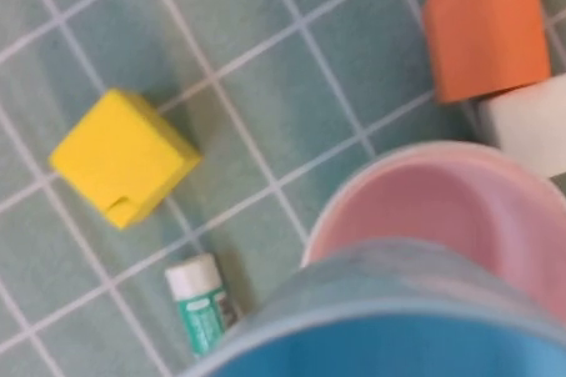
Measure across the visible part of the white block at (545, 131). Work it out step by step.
Physical size ≈ 3.2 cm
Edge pixels: (530, 87), (559, 173)
Size in the image = √((559 - 530)² + (173 - 87)²) = 91 px
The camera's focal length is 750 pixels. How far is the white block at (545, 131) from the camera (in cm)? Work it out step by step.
Distance from the camera = focal length · physical size / size in the image = 750 · 3.2 / 91 = 26.4 cm
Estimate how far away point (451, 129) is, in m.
0.293
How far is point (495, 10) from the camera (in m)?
0.252
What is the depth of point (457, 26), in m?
0.253
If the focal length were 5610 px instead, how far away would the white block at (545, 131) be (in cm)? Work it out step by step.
Distance from the camera = focal length · physical size / size in the image = 5610 · 3.2 / 91 = 197.3 cm
